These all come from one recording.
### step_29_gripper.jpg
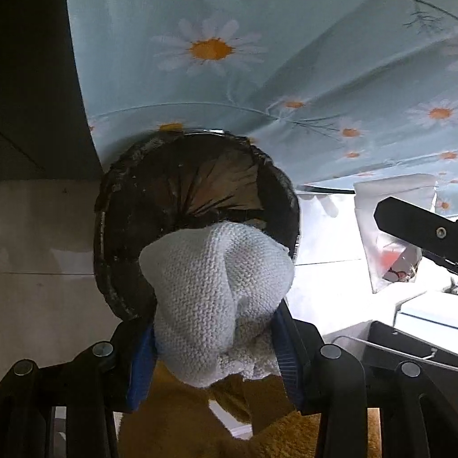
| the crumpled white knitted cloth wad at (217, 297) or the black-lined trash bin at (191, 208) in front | the crumpled white knitted cloth wad |
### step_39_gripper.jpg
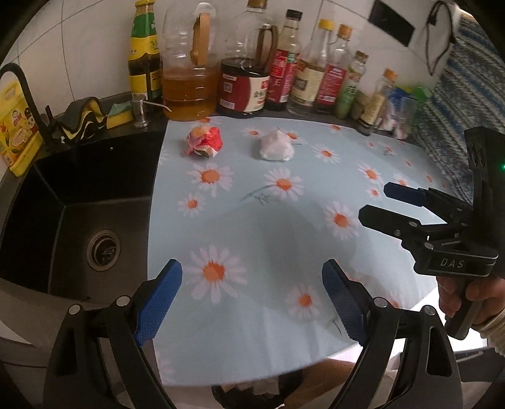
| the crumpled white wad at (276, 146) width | 5.1 cm |
